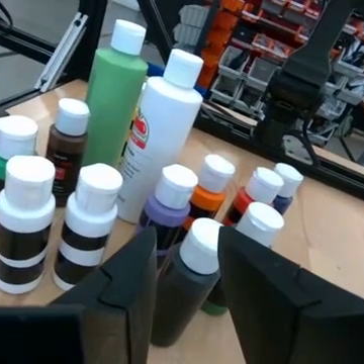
TCP to the tall green bottle @ (115,86) along tool axis: 209 mm.
jaws-to-white cap @ (203,246) translation: 17 mm right; 44 mm down; 69 mm forward.
claw alignment to the tall green bottle @ (115,86): 46 mm left; 34 mm up.
lateral move to align with the white bottle @ (157,127): 8 mm left.
jaw tips to the white bottle @ (157,127) forward along the gripper's axis: 176 mm.
